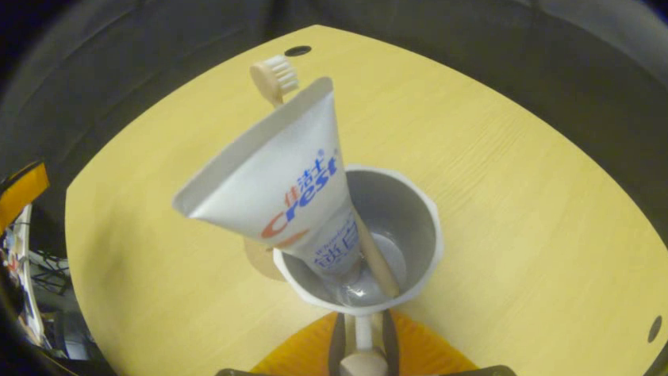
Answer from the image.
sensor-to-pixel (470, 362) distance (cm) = 6.9
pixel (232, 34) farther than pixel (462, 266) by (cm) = 46.3
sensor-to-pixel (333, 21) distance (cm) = 65.6
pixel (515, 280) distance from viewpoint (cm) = 17.6
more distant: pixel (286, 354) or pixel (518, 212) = pixel (518, 212)
